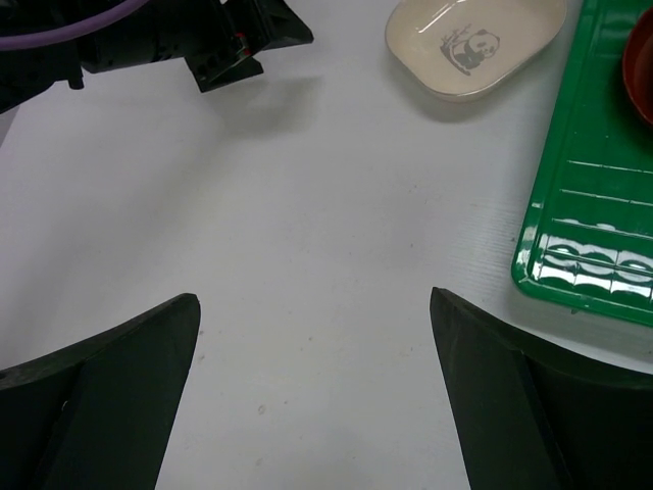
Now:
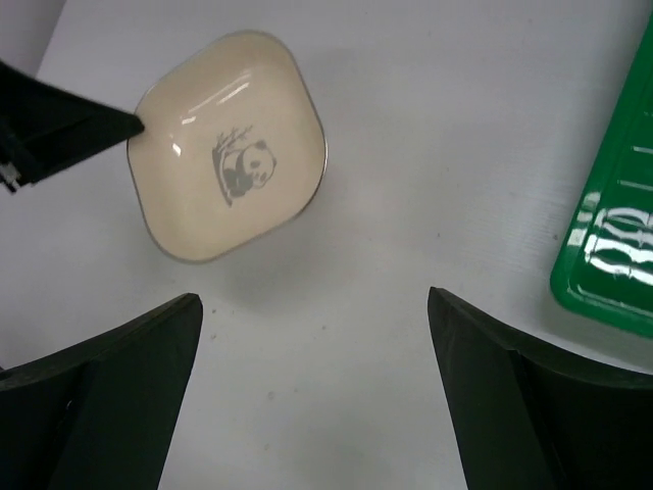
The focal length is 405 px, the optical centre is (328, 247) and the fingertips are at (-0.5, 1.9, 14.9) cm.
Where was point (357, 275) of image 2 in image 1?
[339, 287]
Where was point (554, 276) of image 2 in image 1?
[514, 269]
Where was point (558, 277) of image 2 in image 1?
[517, 269]
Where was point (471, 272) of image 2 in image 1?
[443, 275]
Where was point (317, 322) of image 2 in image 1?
[305, 332]
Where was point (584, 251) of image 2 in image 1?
[538, 248]
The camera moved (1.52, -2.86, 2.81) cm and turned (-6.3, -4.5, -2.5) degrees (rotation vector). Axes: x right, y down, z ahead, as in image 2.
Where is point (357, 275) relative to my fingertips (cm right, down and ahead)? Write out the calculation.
Same point in image 1: (339, 287)
Lens distortion: small
Without the rotation = (339, 287) rotated by (6.3, 4.5, 2.5) degrees = (370, 244)
Parallax in y = 244 - 275 = -31 px
Pixels from centre = 244 - 247 = -3 px
Depth = (focal length * move down - pixels from centre * move ahead) / parallax = (405 * (-2.86) - (-3) * 2.81) / (-31) = (-1158.3 - (-8.43)) / (-31) = -1149.87 / (-31) = 37.1 cm
Right of the camera = (x - centre x) * depth / focal length = (357 - 328) * 37.1 / 405 = 2.7 cm
Down from the camera = (y - centre y) * depth / focal length = (275 - 247) * 37.1 / 405 = 2.6 cm
Offset = (right, down, depth) - fingertips = (2.7, 2.6, 37.1) - (-0.5, 1.9, 14.9) = (3.2, 0.7, 22.2) cm
Is that point where the fingertips would close? no
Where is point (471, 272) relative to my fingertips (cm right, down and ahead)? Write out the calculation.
Same point in image 1: (443, 275)
Lens distortion: small
Without the rotation = (443, 275) rotated by (6.3, 4.5, 2.5) degrees = (478, 236)
Parallax in y = 236 - 272 = -36 px
Pixels from centre = 236 - 247 = -11 px
Depth = (focal length * move down - pixels from centre * move ahead) / parallax = (405 * (-2.86) - (-11) * 2.81) / (-36) = (-1158.3 - (-30.91)) / (-36) = -1127.39 / (-36) = 31.3 cm
Right of the camera = (x - centre x) * depth / focal length = (471 - 328) * 31.3 / 405 = 11.1 cm
Down from the camera = (y - centre y) * depth / focal length = (272 - 247) * 31.3 / 405 = 1.9 cm
Offset = (right, down, depth) - fingertips = (11.1, 1.9, 31.3) - (-0.5, 1.9, 14.9) = (11.6, 0.0, 16.4) cm
Is that point where the fingertips would close? no
